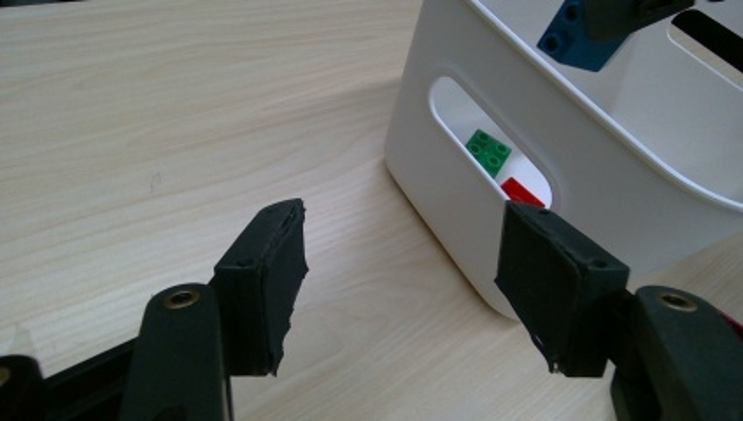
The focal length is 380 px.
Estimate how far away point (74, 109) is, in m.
0.27
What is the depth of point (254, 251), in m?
0.08
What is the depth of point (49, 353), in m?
0.19
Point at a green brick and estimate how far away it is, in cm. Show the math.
Pixel: (491, 153)
Edge pixels: (468, 141), (503, 164)
Apparent size = √((503 - 468)² + (164 - 141)²) = 42 px
True size ≈ 3.2 cm
Distance from the camera = focal length · true size / apparent size = 380 · 3.2 / 42 = 29.0 cm
